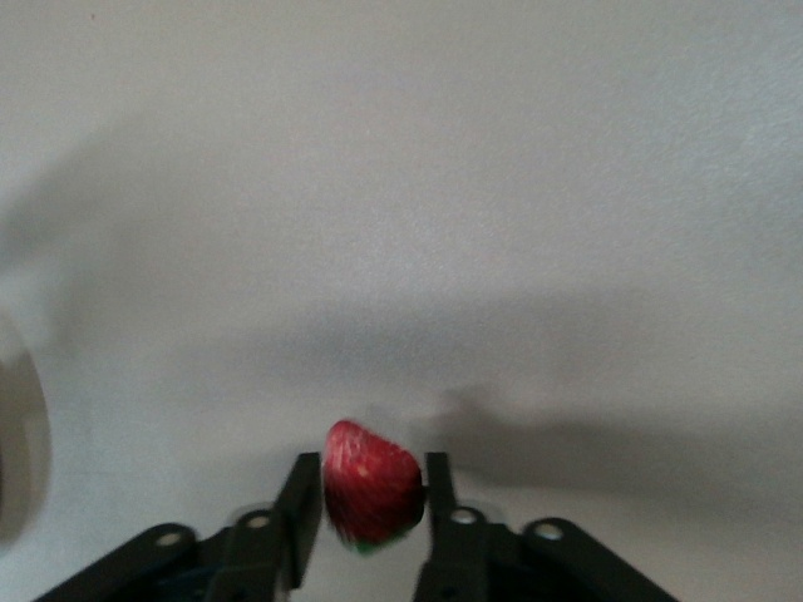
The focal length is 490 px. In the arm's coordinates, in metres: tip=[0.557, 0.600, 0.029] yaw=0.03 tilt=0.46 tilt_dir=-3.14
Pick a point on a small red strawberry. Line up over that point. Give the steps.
Small red strawberry: at (372, 475)
Where the gripper would land: (372, 479)
Gap right in the picture ≈ 0.010 m
Gap up in the picture ≈ 0.012 m
Picture right, in the arm's axes = (cos(yaw), sin(yaw)) = (cos(0.03), sin(0.03)) = (1.000, 0.030)
Picture up, in the arm's axes = (-sin(yaw), cos(yaw)) = (-0.030, 1.000)
Move = gap right × picture right + gap up × picture up = 0.010 × (1.000, 0.030) + 0.012 × (-0.030, 1.000) = (0.010, 0.012) m
Goal = tip + move = (0.557, 0.600) + (0.010, 0.012) = (0.567, 0.612) m
Length of the move = √(0.010² + 0.012²) = 0.016 m
Lined up to begin with (within 0.02 m)? 0.016 < 0.02, so yes
